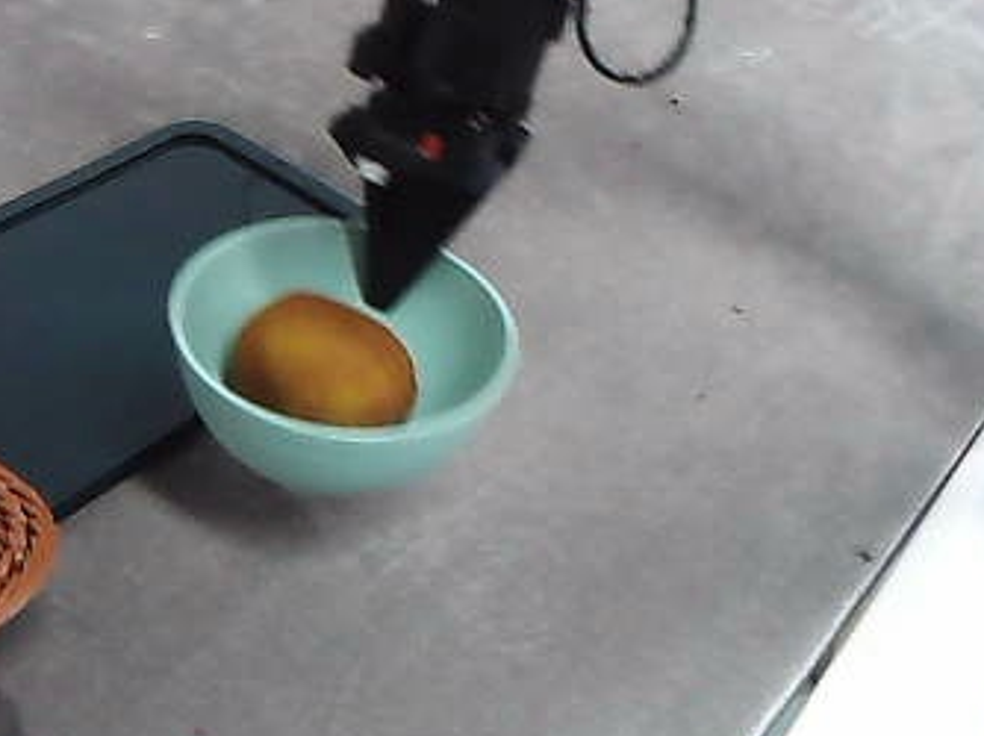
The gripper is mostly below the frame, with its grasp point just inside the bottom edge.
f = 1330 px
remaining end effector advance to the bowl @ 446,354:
41.4 cm
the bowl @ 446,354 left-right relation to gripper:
left
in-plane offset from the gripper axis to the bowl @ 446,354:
left 3.2 cm, down 10.3 cm
